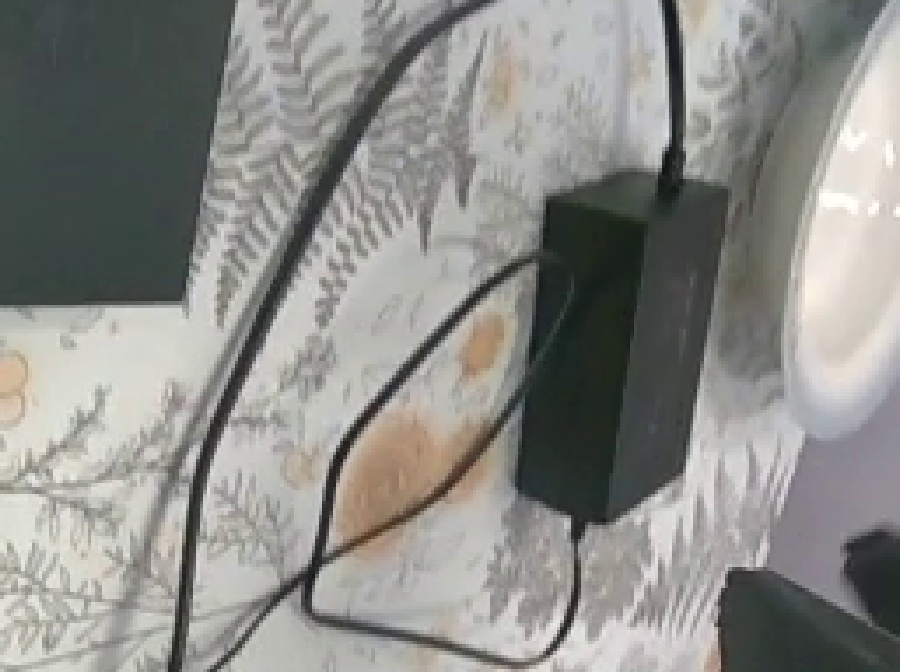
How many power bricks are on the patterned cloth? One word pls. One
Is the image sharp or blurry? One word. Blurry
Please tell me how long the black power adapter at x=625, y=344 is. roughly 11.4 centimeters
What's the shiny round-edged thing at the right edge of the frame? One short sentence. It looks like part of a pale, glossy bowl or dish with a rounded rim.
